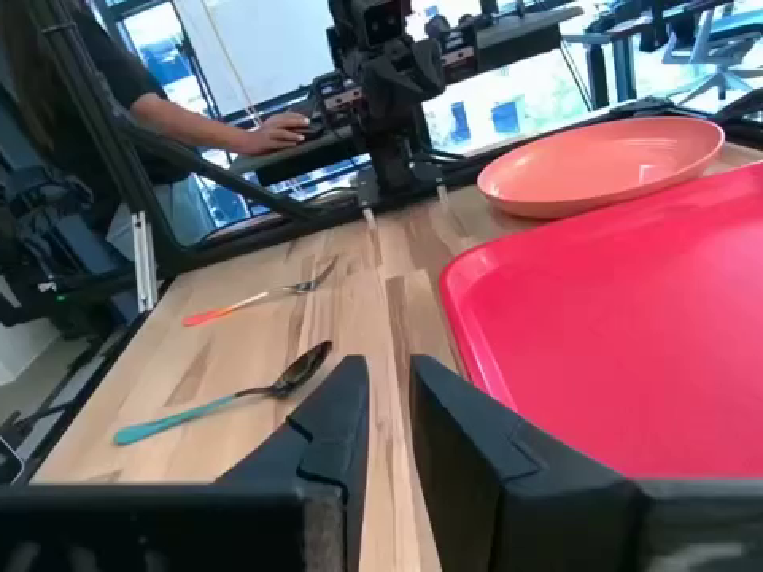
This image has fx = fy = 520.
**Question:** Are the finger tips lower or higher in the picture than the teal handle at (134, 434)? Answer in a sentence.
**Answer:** The finger tips are higher in the picture.

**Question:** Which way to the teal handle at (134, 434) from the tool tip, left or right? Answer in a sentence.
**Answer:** To reach the teal handle at (134, 434), the hand has to go left.

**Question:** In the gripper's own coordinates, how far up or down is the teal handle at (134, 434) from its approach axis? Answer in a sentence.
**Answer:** For the arm to point straight at the teal handle at (134, 434), its up/down shift in gripper coordinates is 21.4 centimeters down.

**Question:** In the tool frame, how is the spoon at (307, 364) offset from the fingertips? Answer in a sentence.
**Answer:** The hand-frame displacement from the fingertips to the spoon at (307, 364) is 3.9 centimeters left, 14.9 centimeters down and 27.3 centimeters forward.

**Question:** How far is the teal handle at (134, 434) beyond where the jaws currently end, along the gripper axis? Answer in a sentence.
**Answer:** The axial distance from the jaws to the teal handle at (134, 434) is 26.8 centimeters.

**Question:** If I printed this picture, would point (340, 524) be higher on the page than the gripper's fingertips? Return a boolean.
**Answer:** False.

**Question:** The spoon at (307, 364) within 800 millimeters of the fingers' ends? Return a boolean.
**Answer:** True

